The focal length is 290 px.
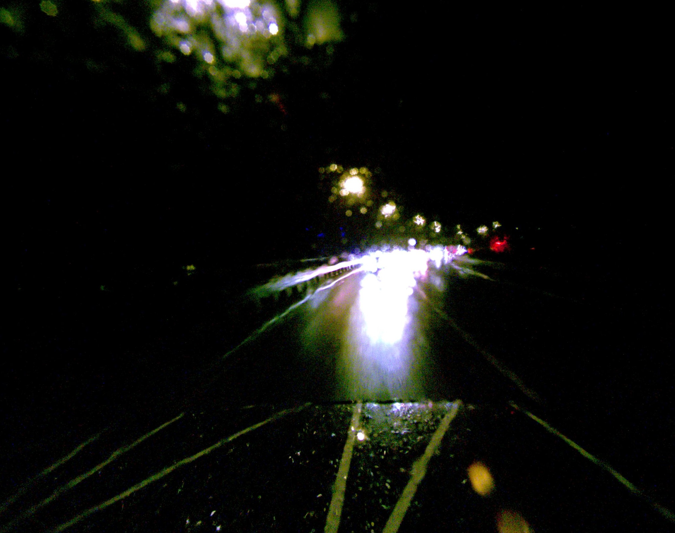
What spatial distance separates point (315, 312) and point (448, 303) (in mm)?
4029

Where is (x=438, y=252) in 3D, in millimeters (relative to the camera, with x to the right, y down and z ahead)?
(24863, -3330, 71062)

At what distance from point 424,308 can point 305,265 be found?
48.0 ft

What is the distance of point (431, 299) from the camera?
9.62 meters

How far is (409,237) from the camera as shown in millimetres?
77581

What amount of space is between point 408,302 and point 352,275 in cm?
1028

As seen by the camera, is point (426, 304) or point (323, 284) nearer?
point (426, 304)

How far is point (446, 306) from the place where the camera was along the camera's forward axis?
8.41 meters

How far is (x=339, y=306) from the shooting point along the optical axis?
29.2 feet

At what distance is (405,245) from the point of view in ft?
244

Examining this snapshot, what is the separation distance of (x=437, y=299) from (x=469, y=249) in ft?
225

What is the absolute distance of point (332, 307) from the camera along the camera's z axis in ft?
29.2

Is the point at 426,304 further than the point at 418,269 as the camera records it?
No

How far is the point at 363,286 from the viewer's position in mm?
13910

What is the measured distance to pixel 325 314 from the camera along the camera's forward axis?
26.1 feet

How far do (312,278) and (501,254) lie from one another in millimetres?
17932

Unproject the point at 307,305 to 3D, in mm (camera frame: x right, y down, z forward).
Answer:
(-912, 1216, 9283)

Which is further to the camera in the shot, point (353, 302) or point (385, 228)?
point (385, 228)

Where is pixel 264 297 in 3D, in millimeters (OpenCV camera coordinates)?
(-1847, 784, 7680)

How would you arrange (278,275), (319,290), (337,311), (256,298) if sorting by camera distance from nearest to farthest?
(256,298) → (337,311) → (319,290) → (278,275)

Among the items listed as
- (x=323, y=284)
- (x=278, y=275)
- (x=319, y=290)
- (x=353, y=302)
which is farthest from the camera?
(x=278, y=275)

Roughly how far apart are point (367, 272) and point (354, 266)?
15.9 ft

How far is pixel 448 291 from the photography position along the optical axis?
36.1 feet
